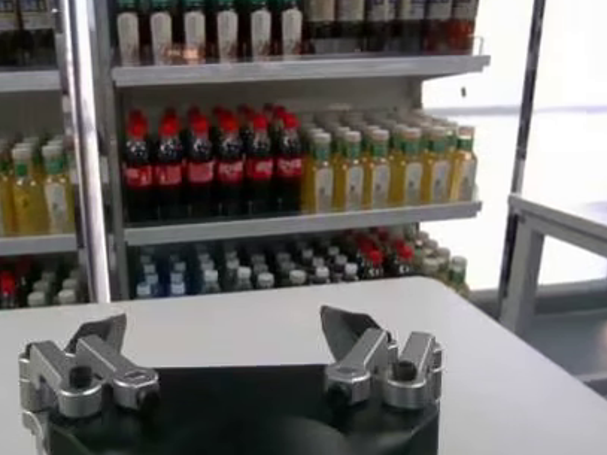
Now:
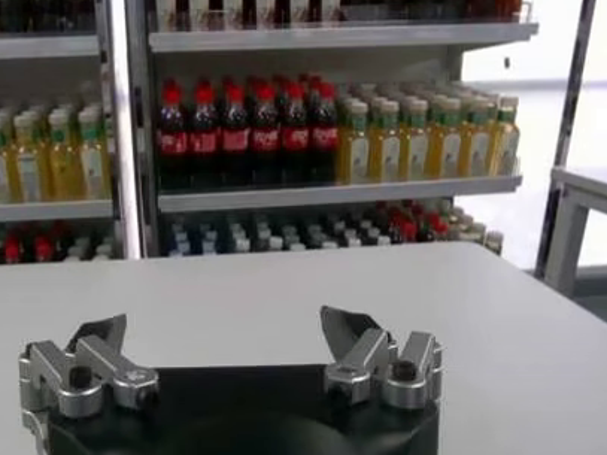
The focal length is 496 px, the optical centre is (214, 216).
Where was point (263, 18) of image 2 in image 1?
[225, 52]
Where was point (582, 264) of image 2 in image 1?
[542, 283]
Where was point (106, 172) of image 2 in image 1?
[70, 206]
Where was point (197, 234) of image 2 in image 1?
[166, 266]
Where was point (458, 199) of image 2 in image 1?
[423, 224]
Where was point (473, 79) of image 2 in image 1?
[433, 107]
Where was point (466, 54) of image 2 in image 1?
[424, 84]
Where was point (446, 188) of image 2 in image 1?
[409, 215]
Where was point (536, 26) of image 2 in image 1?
[488, 58]
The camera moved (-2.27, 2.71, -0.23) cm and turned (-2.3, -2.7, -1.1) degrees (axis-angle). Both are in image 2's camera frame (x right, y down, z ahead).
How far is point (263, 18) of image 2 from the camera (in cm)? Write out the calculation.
Same point in image 1: (225, 52)
Lens distortion: small
Without the rotation = (225, 52) rotated by (2.3, 2.7, 1.1) degrees = (252, 30)
Disparity in y = 30 - 18 = 12 px
Pixels from centre = 30 - 216 = -186 px
Depth = (focal length * move down - pixels from centre * move ahead) / disparity = (496 * 2.71 - (-186) * (-0.23)) / 12 = (1344.16 - 42.78) / 12 = 1301.38 / 12 = 108.4 cm
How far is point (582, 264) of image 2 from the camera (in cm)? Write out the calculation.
Same point in image 1: (542, 283)
Lens distortion: small
Without the rotation = (542, 283) rotated by (2.3, 2.7, 1.1) degrees = (574, 271)
Disparity in x = 574 - 582 = -8 px, too small to triangulate
Depth ≈ 209.0 cm
